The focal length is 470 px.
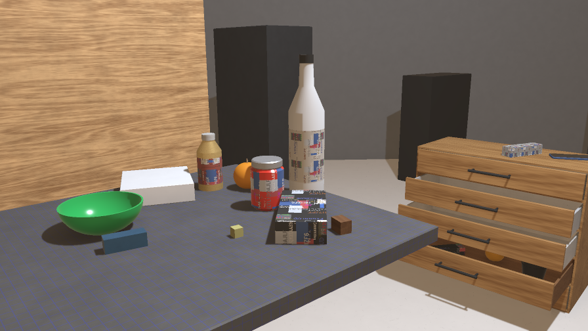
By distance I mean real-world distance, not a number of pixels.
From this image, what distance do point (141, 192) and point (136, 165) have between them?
344 mm

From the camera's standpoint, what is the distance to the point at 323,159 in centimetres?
99.2

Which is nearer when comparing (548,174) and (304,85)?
(304,85)

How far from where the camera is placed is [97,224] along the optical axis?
2.545ft

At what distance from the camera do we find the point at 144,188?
958 millimetres

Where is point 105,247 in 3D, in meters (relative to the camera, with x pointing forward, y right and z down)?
(0.737, -0.296, 0.129)

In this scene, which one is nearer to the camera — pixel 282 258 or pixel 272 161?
pixel 282 258

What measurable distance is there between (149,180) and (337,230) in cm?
44.4

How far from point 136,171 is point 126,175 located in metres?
0.04

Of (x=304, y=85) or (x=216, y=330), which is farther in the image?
(x=304, y=85)

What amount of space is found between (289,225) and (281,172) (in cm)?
18.0

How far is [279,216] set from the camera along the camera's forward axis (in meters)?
0.79

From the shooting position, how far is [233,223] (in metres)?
0.87

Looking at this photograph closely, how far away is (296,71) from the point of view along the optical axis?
2.60 m

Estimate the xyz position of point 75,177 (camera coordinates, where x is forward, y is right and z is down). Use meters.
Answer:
(1.175, -0.550, 0.031)

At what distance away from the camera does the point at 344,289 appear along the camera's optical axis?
1.95 metres

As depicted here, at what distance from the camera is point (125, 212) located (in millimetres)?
794

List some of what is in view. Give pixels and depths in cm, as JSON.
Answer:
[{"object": "bottle", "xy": [306, 132], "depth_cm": 95.5}, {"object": "block", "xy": [124, 240], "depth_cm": 74.9}, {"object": "box", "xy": [159, 184], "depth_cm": 97.8}]
